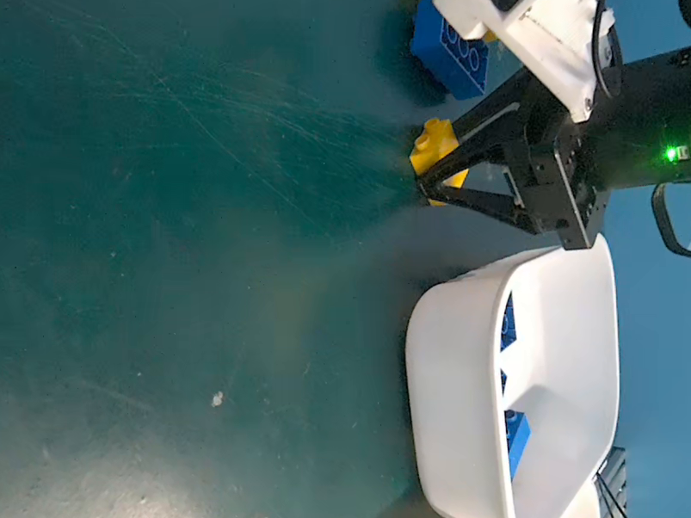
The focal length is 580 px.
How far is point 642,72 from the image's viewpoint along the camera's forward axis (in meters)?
0.29

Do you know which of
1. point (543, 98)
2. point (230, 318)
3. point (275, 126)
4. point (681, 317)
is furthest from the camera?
point (681, 317)

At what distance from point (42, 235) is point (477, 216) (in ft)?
1.07

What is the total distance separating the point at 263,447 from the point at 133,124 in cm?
14.1

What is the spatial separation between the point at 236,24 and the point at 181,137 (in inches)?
2.26

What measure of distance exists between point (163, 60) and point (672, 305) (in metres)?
0.71

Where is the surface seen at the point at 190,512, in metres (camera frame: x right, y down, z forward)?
(-0.064, 0.097, 0.224)

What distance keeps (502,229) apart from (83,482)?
0.37 metres

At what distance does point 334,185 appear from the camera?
0.30 meters

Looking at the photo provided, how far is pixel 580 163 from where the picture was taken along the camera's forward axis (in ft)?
0.99

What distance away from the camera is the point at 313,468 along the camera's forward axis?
286 millimetres

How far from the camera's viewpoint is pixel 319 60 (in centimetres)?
29.6

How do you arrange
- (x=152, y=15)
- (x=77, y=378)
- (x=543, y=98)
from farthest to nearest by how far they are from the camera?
1. (x=543, y=98)
2. (x=152, y=15)
3. (x=77, y=378)

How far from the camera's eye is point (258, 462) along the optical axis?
255 millimetres

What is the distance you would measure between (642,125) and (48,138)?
249mm

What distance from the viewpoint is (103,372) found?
0.20 meters

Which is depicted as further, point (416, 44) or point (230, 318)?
point (416, 44)

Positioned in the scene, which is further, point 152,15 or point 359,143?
point 359,143

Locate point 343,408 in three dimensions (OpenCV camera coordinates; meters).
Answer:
(-0.002, 0.076, 0.307)

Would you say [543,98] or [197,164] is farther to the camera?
[543,98]

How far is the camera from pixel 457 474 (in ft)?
1.08

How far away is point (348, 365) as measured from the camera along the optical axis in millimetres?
311

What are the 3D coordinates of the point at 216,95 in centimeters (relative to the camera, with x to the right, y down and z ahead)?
(-5.5, -6.2, 24.1)
